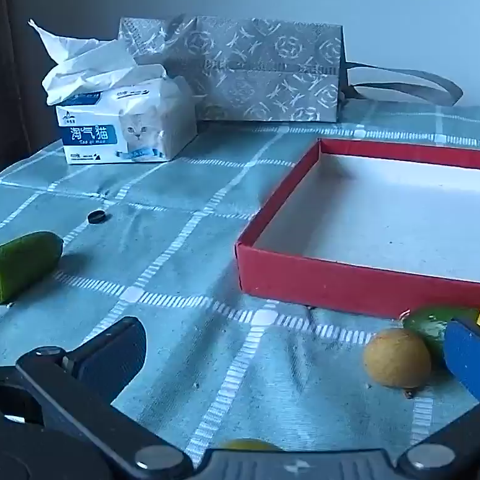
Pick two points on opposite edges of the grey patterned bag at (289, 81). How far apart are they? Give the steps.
Real span ≈ 11.5 cm
Opposite edges: (288, 120), (292, 22)
Apparent span = √((292 - 288)² + (120 - 22)²) = 98 px
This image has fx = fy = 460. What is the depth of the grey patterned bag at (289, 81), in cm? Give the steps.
Depth = focal length · real span / apparent span = 460 · 11.5 / 98 = 54.0 cm
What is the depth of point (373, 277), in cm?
23.0
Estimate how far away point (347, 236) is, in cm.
31.7
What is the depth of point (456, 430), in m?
0.065
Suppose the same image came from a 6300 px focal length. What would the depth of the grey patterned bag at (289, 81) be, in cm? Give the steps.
Depth = focal length · real span / apparent span = 6300 · 11.5 / 98 = 739.3 cm
